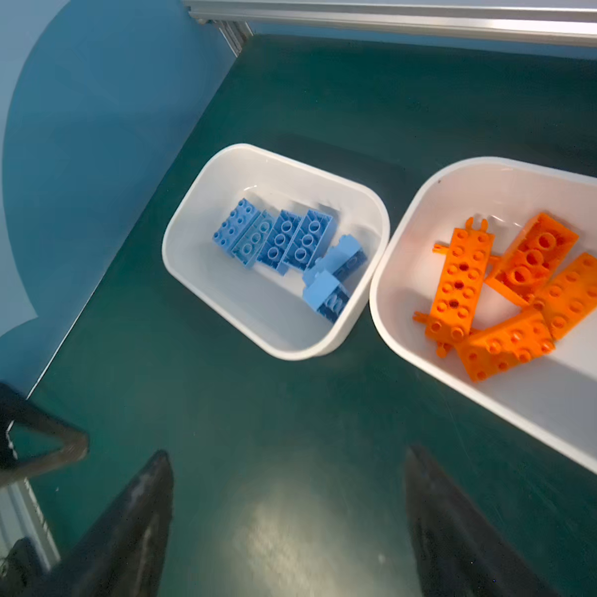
Question: If I'm facing the camera, should I look to my left or right of the orange brick located at (568,299) to find the blue brick located at (243,214)?
Answer: Right.

Question: If you sort the blue brick located at (243,214) and the orange brick located at (568,299) by x ascending, which is at index 0, the orange brick located at (568,299) or the blue brick located at (243,214)?
Answer: The blue brick.

Question: Does the orange brick located at (568,299) fail to be nearer the camera than the blue brick located at (243,214)?
Answer: No.

Question: Which would a lidar pulse from the camera bounce back from sooner: the orange brick located at (568,299) or the blue brick located at (243,214)?
Answer: The orange brick.

